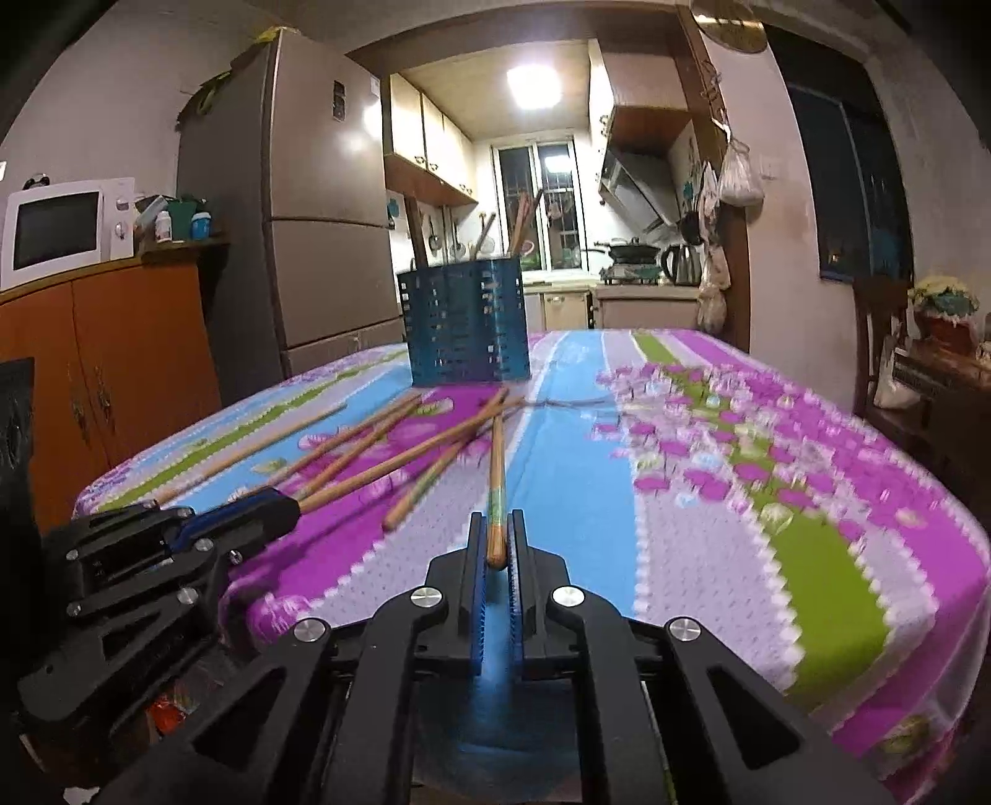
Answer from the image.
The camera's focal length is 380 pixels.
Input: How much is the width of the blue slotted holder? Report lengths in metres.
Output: 0.139 m
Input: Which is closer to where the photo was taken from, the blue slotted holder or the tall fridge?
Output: The blue slotted holder
